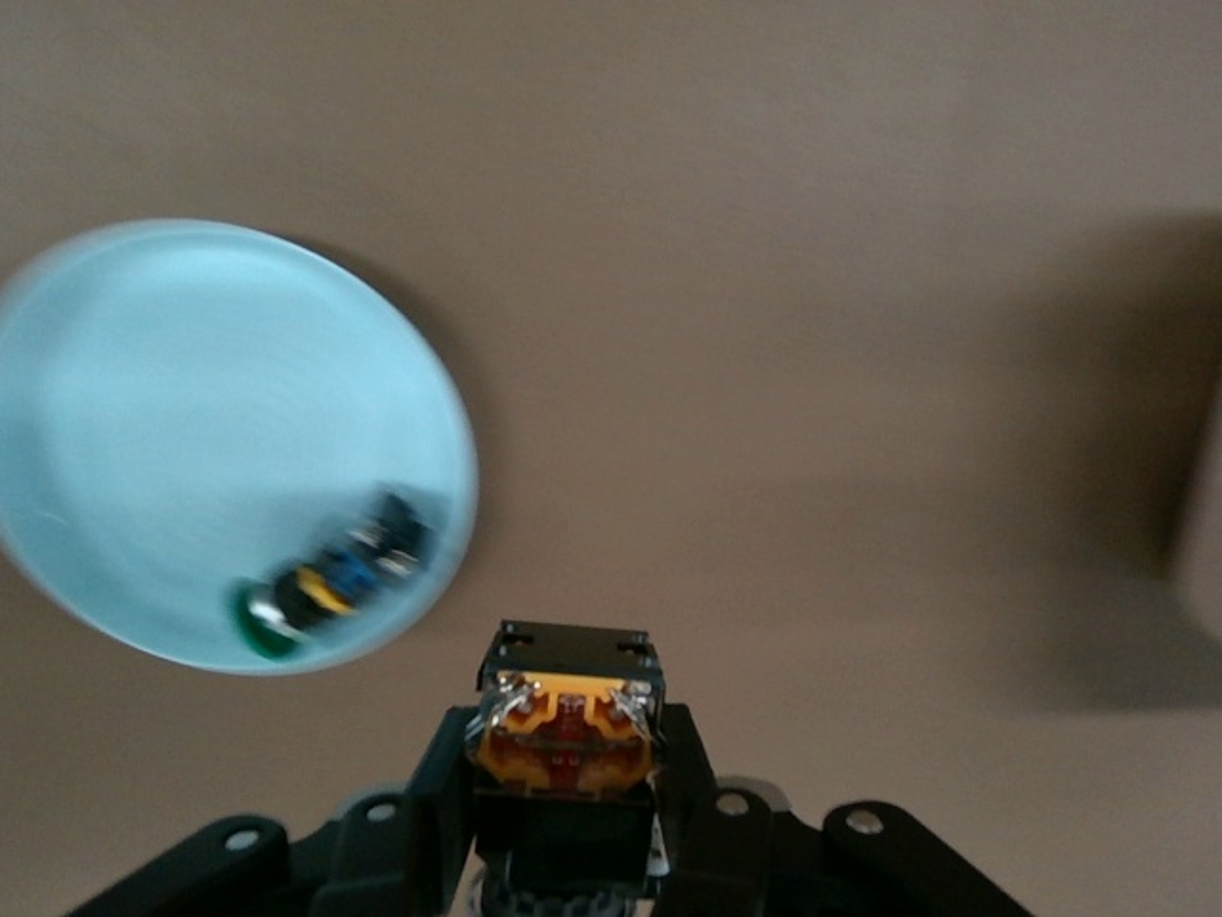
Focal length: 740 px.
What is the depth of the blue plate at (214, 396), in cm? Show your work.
Physical span ≈ 18.3 cm
Edge pixels: (238, 228), (238, 671)
Span in pixels = 671 - 228 = 443 px
Depth = focal length × physical span / span in pixels = 740 × 18.3 / 443 = 30.6 cm
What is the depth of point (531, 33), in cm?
26.4
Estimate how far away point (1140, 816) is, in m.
0.425
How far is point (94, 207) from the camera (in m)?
0.269
